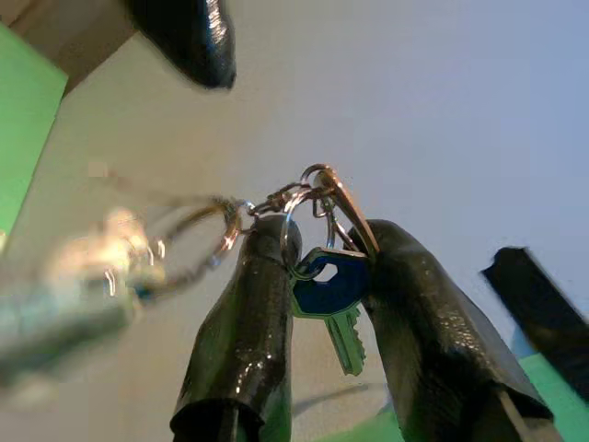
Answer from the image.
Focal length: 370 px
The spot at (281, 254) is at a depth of 3.1 inches.
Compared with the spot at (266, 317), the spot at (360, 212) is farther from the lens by 0.8 inches.
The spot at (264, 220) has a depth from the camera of 3.4 inches.
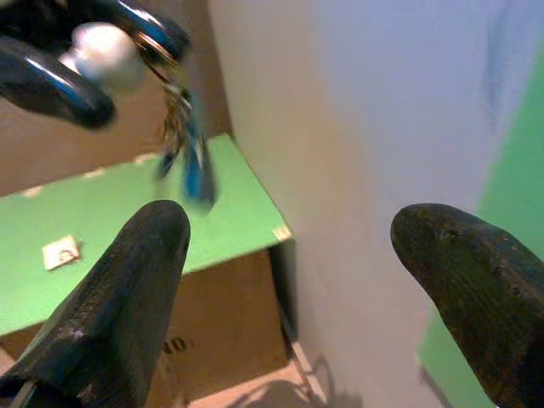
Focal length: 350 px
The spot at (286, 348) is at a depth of 32.5 inches.
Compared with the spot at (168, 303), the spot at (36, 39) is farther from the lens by 3.0 inches.
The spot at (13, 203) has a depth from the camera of 30.8 inches.
